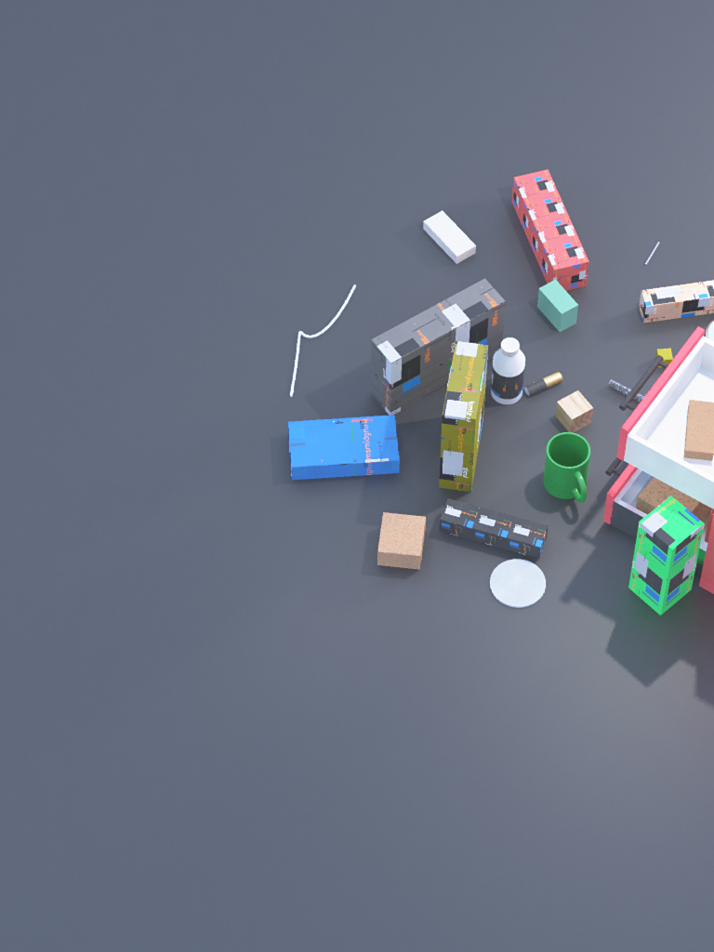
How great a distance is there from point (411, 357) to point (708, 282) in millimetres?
573

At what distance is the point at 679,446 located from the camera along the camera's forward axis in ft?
13.509

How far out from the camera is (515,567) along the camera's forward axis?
4225 millimetres

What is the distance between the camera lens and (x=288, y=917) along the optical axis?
388.6cm

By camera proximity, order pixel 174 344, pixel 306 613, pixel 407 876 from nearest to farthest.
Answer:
1. pixel 407 876
2. pixel 306 613
3. pixel 174 344

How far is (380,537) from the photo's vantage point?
4213 millimetres

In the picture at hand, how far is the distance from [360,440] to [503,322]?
32.0 cm

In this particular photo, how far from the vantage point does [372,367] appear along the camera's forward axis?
4360 mm

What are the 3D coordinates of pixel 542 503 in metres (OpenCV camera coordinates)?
(0.306, 0.045, 4.300)

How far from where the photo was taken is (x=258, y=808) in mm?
3987

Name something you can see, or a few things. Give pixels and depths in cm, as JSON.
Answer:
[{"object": "bottle", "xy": [508, 373], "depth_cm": 433.9}]

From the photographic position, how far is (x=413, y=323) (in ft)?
14.171

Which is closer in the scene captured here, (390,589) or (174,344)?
(390,589)

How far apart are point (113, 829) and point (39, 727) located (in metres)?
0.217

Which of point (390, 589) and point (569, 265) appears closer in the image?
point (390, 589)

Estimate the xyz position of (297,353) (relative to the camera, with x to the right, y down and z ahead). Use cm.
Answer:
(-10.3, -21.0, 446.8)

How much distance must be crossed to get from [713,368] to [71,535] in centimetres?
107.8

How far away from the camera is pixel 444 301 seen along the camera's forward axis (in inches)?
171.04
